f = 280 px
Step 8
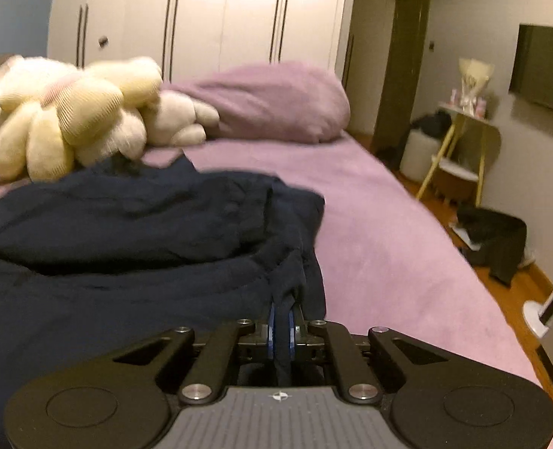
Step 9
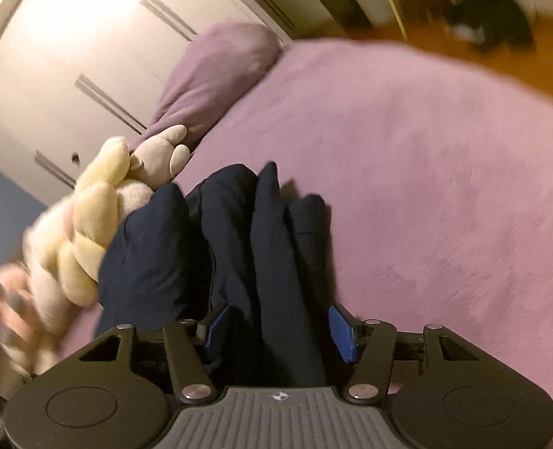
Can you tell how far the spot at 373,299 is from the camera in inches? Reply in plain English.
Its depth is about 6.2 inches.

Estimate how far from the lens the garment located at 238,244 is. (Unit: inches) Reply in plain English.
6.7 inches.

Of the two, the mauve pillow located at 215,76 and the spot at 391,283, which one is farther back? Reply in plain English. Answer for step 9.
My answer is the mauve pillow located at 215,76.

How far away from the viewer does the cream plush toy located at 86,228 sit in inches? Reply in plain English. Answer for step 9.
Roughly 23.7 inches from the viewpoint.

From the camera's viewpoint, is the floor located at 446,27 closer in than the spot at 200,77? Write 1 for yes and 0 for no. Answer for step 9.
0

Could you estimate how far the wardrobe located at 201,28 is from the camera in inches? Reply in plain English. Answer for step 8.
Approximately 64.2 inches.

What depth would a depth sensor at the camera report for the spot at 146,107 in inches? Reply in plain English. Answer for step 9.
That's 74.0 inches.

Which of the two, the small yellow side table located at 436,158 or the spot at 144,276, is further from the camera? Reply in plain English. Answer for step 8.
Probably the small yellow side table located at 436,158.

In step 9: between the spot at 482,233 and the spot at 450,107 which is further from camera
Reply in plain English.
The spot at 450,107 is farther.

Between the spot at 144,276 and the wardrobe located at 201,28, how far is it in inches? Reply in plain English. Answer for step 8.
Around 82.1 inches, point to point.

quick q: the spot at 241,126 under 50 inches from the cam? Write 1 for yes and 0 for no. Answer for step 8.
1

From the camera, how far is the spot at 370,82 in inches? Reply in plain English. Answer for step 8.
Approximately 127.9 inches.

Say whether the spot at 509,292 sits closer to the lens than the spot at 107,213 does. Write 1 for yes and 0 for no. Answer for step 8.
0

